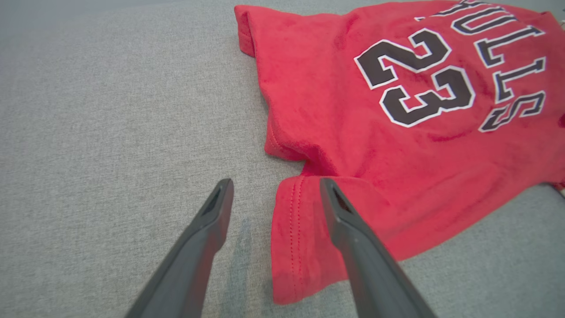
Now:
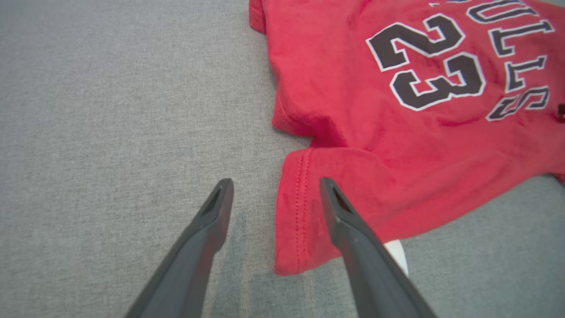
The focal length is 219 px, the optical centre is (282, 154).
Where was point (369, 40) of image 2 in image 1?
[357, 59]
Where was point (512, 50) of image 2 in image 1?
[501, 59]
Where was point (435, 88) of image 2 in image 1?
[424, 103]
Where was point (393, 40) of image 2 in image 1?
[380, 58]
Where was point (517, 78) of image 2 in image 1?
[505, 89]
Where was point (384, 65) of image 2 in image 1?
[373, 83]
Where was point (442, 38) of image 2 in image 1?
[428, 53]
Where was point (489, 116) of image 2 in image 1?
[481, 128]
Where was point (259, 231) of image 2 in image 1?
[256, 260]
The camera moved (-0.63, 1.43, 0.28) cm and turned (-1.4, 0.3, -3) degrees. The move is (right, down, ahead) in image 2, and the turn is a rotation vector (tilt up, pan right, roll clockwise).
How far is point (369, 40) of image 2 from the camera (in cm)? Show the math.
Match in image 1: (357, 59)
Lens distortion: small
Without the rotation = (357, 59) rotated by (1.4, -0.3, 3) degrees = (362, 57)
Shift in y = 57 − 40 = 17 px
Pixels from centre = 57 − 154 = -97 px
Depth = (focal length × move down − pixels from centre × move ahead) ÷ shift = (219 × 1.43 − (-97) × 0.28) ÷ 17 = (313.17 − (-27.16)) ÷ 17 = 340.33 ÷ 17 = 20.0 cm
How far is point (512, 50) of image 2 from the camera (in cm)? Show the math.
Match in image 1: (501, 59)
Lens distortion: too large to triangulate
Estimated depth ≈ 17.4 cm
